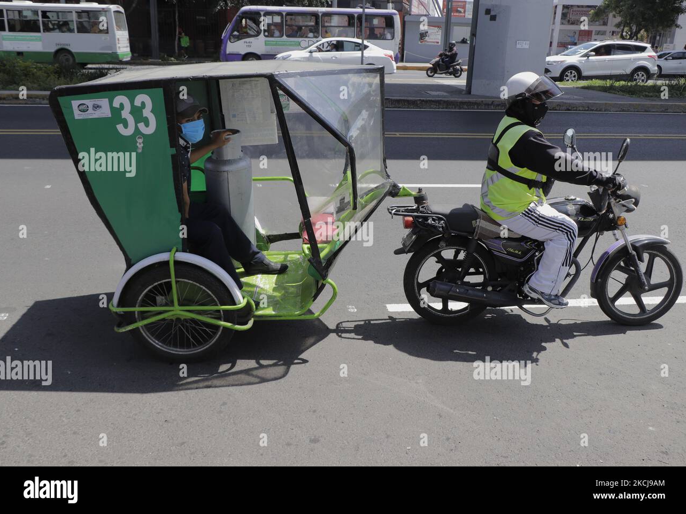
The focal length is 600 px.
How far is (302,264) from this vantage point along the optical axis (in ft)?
15.9

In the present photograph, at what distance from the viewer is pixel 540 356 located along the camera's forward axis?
4.09m

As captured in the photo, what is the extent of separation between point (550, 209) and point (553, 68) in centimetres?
2186

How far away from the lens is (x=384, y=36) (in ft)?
92.4

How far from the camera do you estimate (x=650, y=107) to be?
1672cm

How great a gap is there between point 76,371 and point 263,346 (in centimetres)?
120

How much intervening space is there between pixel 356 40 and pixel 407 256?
20.3 m

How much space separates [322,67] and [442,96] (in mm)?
14424

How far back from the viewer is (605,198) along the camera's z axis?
13.7ft

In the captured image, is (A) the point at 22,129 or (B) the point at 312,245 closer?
(B) the point at 312,245

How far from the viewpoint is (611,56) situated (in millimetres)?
24070

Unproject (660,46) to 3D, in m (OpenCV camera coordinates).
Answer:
(26.34, -17.48, 50.07)

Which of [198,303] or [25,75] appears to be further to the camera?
[25,75]

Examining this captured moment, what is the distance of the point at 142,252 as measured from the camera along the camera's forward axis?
3827mm

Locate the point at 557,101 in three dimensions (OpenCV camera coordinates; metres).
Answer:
(5.85, -4.24, 16.41)

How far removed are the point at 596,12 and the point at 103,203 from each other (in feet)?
146

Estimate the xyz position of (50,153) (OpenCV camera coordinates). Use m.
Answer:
(-4.64, -1.64, 9.59)

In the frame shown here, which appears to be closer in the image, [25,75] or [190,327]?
[190,327]

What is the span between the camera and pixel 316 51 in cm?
2408

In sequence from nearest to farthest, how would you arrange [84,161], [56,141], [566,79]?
[84,161] < [56,141] < [566,79]

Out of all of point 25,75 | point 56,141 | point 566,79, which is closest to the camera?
point 56,141

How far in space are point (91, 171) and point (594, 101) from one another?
16.3 meters

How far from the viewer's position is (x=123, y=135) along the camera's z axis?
11.7ft
